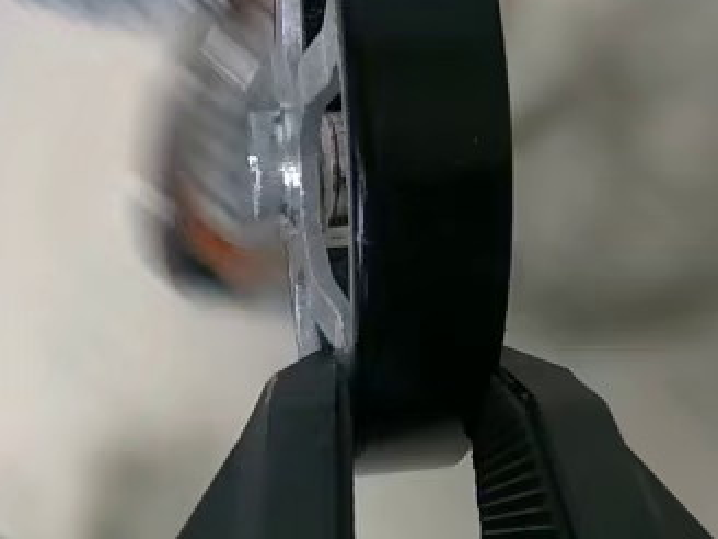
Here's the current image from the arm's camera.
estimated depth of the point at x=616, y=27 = 157 millimeters
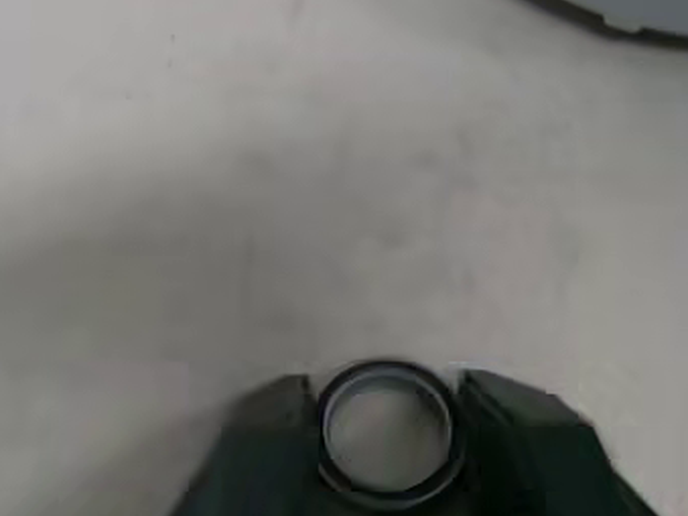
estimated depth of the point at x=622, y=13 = 134 millimeters
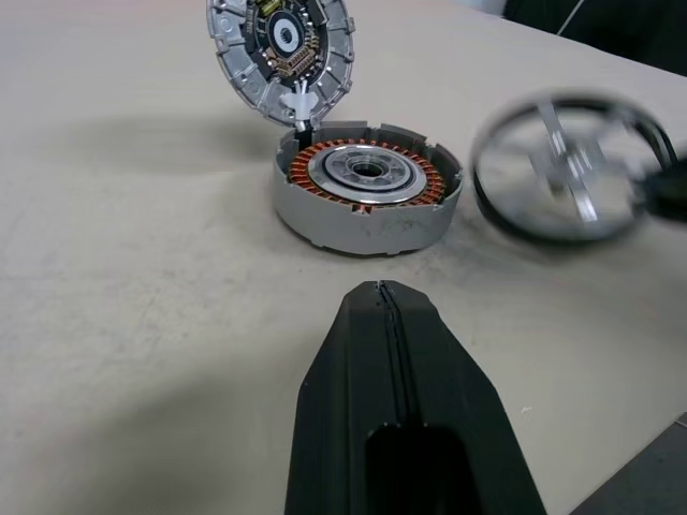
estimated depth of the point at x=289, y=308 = 167 millimeters
